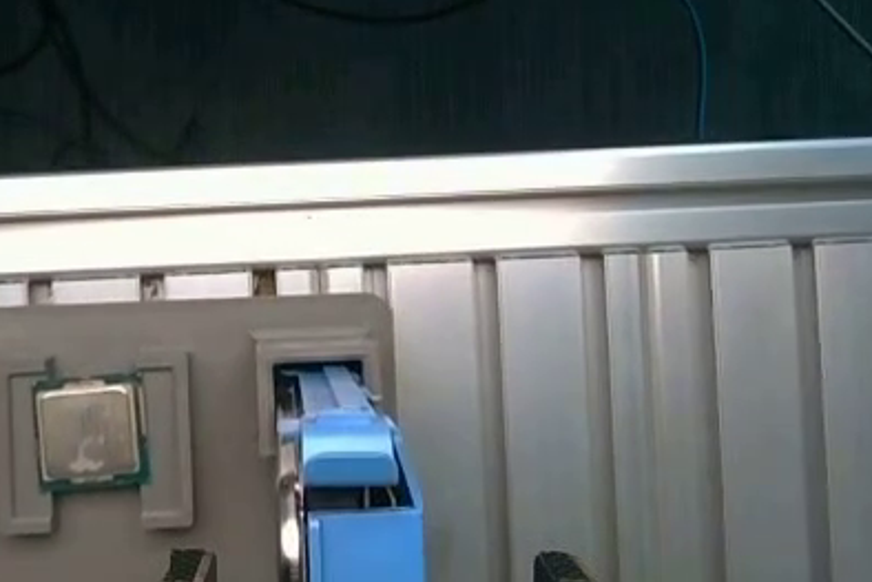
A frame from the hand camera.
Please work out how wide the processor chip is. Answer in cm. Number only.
3.4
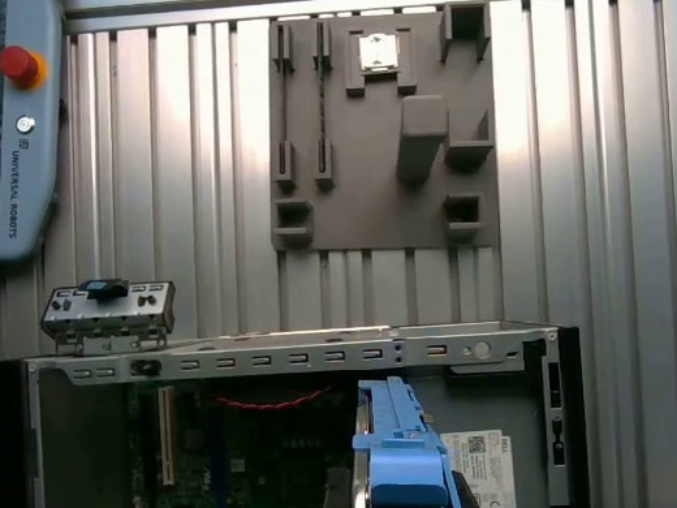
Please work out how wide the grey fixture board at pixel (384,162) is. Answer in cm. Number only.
20.1
